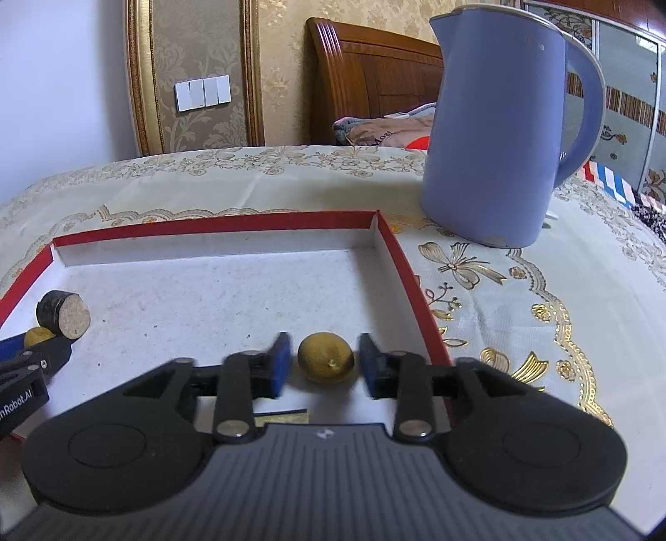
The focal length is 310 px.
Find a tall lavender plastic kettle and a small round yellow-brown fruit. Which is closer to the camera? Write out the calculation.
Tall lavender plastic kettle: at (493, 164), depth ≈ 24.0 cm
Small round yellow-brown fruit: at (324, 356), depth ≈ 12.9 cm
Comparison: 12.9 < 24.0
Answer: small round yellow-brown fruit
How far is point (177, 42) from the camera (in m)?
0.65
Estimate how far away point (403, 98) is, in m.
1.25
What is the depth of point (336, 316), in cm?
19.9
